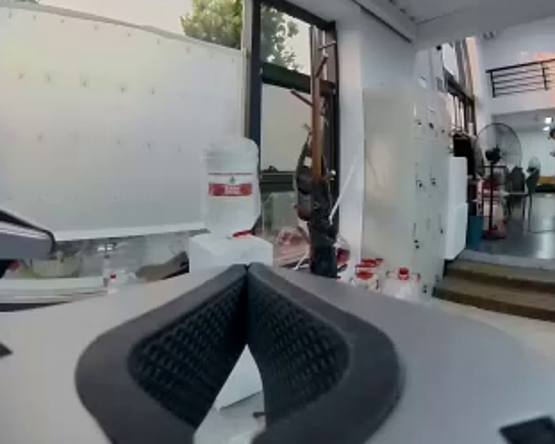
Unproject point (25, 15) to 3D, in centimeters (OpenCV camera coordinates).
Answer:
(-134.2, -98.5, 77.3)

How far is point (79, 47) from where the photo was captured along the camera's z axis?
1.011 m

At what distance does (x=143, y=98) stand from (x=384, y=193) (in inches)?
71.37

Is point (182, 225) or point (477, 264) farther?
point (477, 264)

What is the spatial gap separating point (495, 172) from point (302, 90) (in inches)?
113.10

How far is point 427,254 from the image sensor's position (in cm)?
216.2

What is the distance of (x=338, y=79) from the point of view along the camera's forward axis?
213.9cm

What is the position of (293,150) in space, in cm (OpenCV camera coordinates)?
(13.7, -57.4, 215.0)

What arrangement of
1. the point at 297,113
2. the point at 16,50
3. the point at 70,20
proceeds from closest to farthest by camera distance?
the point at 16,50
the point at 70,20
the point at 297,113

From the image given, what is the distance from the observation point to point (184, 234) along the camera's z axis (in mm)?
1728

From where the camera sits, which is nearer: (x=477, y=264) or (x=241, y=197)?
(x=241, y=197)

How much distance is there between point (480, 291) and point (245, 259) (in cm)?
225.9

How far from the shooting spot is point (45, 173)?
43.04 inches

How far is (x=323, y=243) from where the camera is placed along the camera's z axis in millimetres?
873

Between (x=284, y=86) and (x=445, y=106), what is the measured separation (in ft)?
5.146

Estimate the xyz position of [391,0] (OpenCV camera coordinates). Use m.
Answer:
(1.256, -2.146, 2.043)

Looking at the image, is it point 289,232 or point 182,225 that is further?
point 289,232

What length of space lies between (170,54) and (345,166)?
5.334 ft

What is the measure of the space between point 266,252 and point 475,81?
228.79 inches

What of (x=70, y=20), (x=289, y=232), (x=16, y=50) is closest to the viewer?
(x=16, y=50)

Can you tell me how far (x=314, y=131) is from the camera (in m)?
0.880

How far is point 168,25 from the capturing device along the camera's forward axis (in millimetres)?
1282

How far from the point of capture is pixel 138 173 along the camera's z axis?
1.400m
